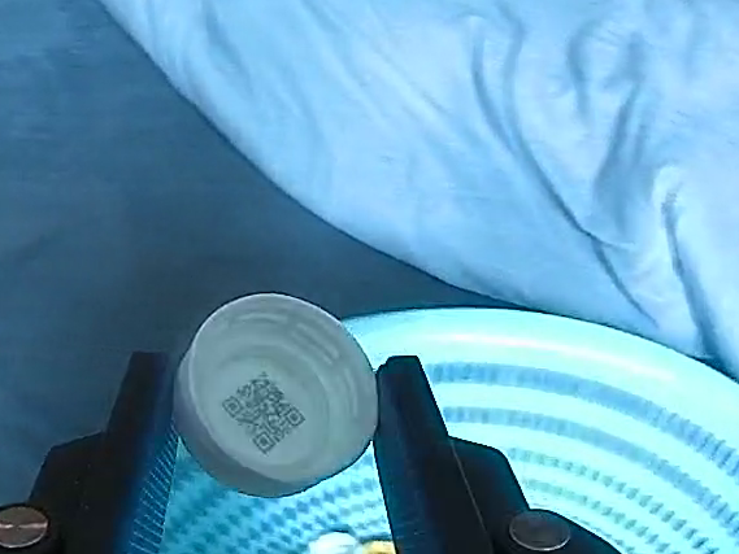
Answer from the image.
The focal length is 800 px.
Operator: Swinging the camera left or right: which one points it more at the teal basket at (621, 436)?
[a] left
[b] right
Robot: b
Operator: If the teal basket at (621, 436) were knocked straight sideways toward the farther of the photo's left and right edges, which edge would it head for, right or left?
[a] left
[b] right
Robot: a
